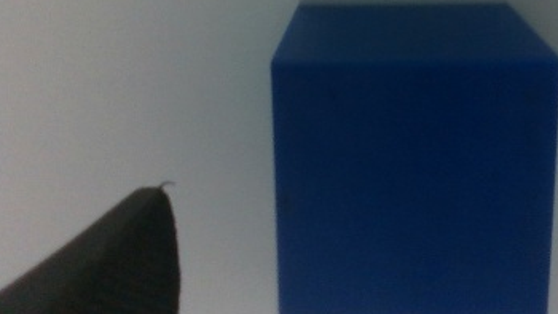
Input: Give the two-axis move, ignoring depth, that centers the gripper on the blue cube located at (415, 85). In centimetres, please.
Output: 0.5cm right, 1.6cm up
Input: How far should I advance the hand so its fingertips are level with the blue cube?
A) 5.7cm
B) 1.4cm
C) 2.8cm
D) 11.7cm
Output: C)
